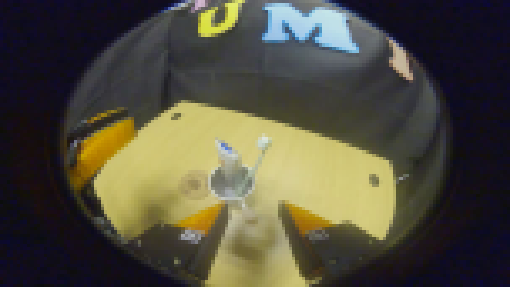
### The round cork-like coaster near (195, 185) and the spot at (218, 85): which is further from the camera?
spot at (218, 85)

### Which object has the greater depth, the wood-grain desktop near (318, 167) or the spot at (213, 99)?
spot at (213, 99)

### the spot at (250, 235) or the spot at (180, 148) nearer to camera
spot at (250, 235)

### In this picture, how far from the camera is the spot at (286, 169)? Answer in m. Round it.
0.32

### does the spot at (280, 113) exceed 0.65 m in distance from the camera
nope

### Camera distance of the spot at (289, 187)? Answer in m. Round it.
0.28

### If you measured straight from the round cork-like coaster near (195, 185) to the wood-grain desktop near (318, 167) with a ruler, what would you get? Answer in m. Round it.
0.32

